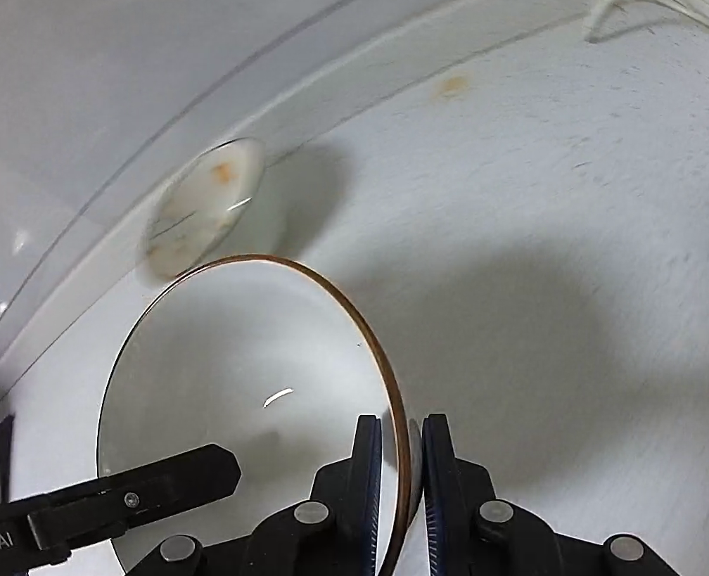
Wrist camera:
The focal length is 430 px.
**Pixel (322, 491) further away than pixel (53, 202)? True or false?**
False.

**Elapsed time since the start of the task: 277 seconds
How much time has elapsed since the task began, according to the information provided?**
A total of 277 seconds has elapsed since the task began.

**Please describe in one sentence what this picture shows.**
A black gripper has its jaws on either side of the edge of a round white dish, with a smaller, blurred dish behind it on a pale surface.

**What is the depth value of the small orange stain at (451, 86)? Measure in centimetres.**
About 30.6 centimetres.

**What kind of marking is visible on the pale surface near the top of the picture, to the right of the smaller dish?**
A faint orange-yellow stain

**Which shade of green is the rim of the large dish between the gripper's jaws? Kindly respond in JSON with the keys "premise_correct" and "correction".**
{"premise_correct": false, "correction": "The rim of the large dish is brown, not green."}

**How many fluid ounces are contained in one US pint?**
16 US fluid ounces

